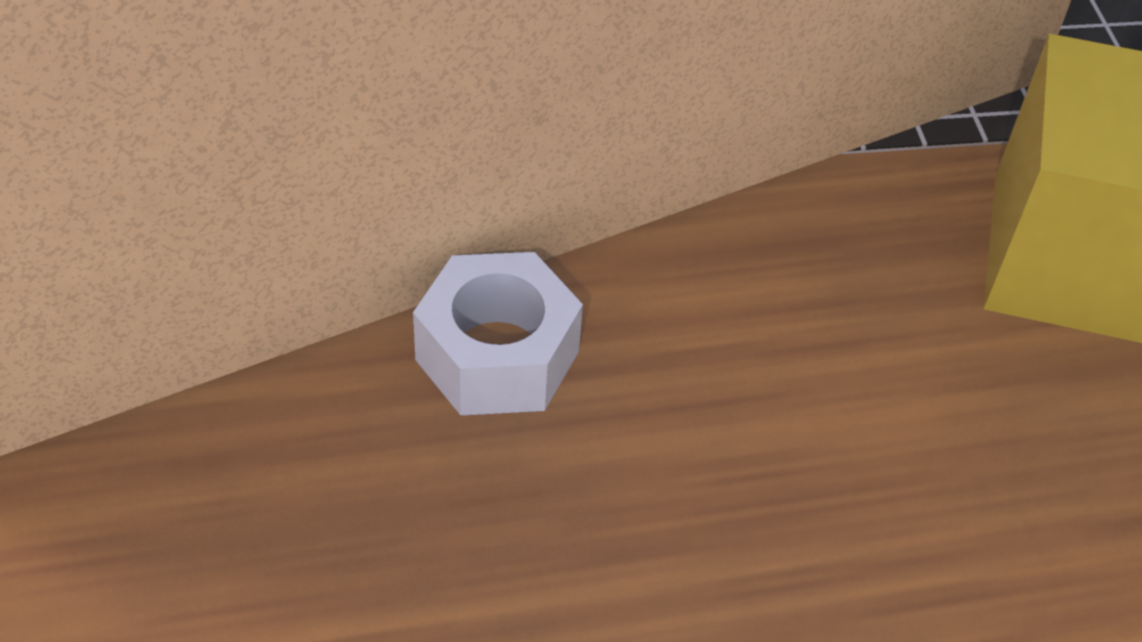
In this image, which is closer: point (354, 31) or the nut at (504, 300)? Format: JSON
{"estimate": "point (354, 31)"}
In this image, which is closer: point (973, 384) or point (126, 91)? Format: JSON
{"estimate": "point (126, 91)"}
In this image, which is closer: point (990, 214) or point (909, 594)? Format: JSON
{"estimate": "point (909, 594)"}
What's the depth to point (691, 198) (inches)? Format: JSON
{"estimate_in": 14.5}
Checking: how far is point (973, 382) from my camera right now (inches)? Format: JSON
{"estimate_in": 13.5}
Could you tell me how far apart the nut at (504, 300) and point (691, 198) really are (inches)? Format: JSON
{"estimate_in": 2.3}
